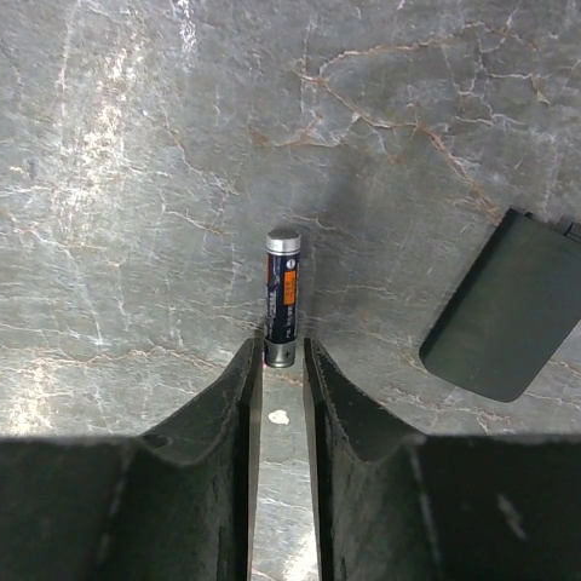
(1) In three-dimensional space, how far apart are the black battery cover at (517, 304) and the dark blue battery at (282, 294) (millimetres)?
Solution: approx. 72 millimetres
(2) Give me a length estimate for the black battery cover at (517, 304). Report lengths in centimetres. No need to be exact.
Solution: approx. 6 centimetres
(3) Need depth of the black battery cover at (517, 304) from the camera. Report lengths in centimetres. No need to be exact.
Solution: approx. 14 centimetres
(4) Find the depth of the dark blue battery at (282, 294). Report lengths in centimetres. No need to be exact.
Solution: approx. 14 centimetres
